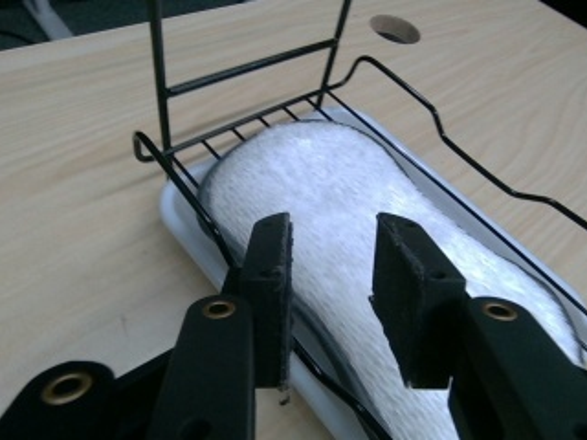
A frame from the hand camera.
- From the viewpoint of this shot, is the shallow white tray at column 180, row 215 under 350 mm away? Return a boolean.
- true
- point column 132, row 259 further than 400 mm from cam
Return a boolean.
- false
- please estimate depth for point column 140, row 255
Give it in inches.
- approximately 7.5 in
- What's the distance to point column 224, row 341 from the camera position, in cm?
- approximately 6.1 cm
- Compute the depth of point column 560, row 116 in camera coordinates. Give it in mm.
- approximately 338 mm
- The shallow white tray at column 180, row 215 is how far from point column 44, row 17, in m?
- approximately 1.485 m
